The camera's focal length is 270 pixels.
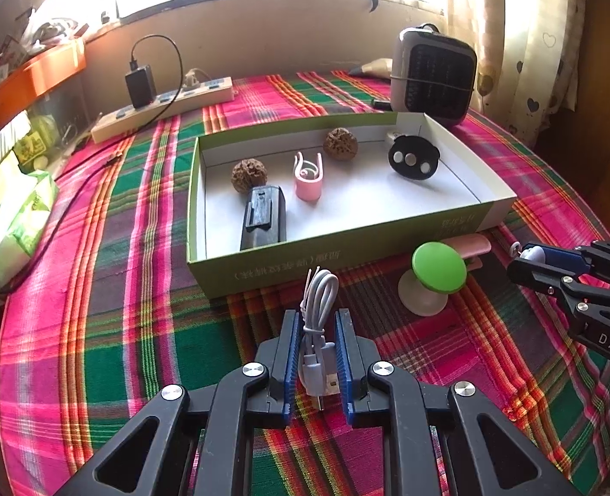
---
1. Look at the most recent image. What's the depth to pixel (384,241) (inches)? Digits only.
6.0
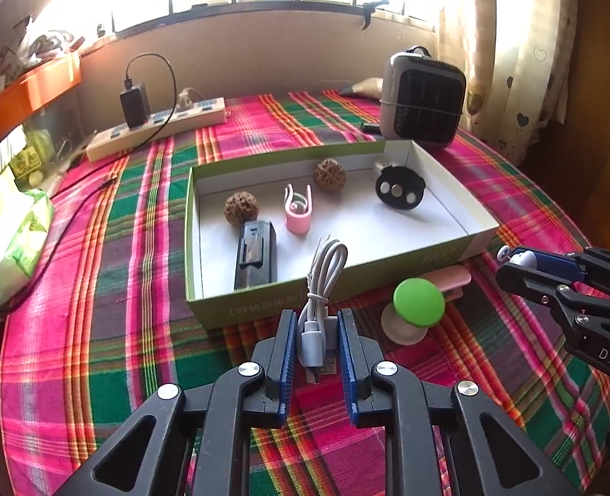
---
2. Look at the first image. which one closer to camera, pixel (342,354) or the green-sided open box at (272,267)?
pixel (342,354)
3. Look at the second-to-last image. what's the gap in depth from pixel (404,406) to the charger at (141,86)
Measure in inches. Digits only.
9.8
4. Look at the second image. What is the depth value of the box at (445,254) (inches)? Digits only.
7.0
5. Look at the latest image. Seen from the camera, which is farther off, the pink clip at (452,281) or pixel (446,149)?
pixel (446,149)
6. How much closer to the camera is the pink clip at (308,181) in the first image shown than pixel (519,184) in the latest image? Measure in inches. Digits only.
4.6
